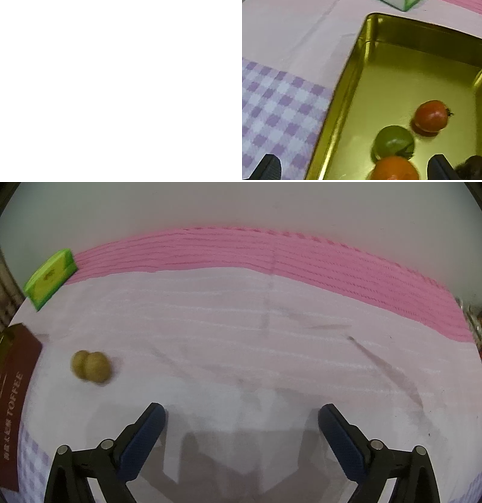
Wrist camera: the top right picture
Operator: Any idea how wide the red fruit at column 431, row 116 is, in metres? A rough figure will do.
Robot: 0.03 metres
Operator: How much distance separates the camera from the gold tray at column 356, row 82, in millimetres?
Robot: 255 millimetres
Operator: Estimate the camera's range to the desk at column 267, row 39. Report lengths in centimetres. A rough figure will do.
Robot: 30 centimetres
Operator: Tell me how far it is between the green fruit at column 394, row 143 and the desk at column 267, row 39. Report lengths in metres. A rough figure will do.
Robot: 0.23 metres
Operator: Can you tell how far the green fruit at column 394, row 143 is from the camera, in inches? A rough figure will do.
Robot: 7 inches
